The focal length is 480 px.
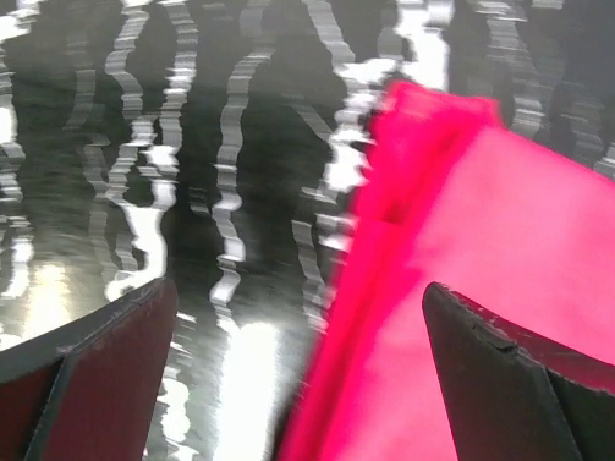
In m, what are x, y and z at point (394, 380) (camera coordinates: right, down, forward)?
(0.040, 0.069, 0.218)

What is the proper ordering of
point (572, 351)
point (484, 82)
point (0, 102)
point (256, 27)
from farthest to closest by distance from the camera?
point (484, 82), point (256, 27), point (0, 102), point (572, 351)

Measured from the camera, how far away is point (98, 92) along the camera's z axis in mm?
207

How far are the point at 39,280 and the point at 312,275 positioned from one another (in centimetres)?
12.2

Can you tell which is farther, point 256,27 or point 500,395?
point 256,27

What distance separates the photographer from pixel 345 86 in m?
0.234

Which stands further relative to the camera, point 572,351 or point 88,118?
point 88,118

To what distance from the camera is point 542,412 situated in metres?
0.080

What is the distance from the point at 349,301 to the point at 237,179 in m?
0.078

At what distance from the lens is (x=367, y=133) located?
0.780ft

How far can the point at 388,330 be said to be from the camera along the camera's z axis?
214 millimetres

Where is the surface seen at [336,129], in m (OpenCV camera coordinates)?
(0.014, -0.050, 0.234)

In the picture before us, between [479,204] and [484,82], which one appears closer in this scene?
[479,204]

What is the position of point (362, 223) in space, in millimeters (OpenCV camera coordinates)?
(27, -4, 235)

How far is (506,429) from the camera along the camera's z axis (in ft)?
0.306

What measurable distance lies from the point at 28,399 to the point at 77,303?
0.149 m

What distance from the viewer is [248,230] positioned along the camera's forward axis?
226 mm

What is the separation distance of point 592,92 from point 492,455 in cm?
24.5

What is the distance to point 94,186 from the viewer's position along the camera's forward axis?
0.208 metres

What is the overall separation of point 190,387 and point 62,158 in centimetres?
11.8

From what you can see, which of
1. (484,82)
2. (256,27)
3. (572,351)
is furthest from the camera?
(484,82)

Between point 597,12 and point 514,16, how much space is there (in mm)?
55

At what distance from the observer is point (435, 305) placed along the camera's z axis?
0.144 meters
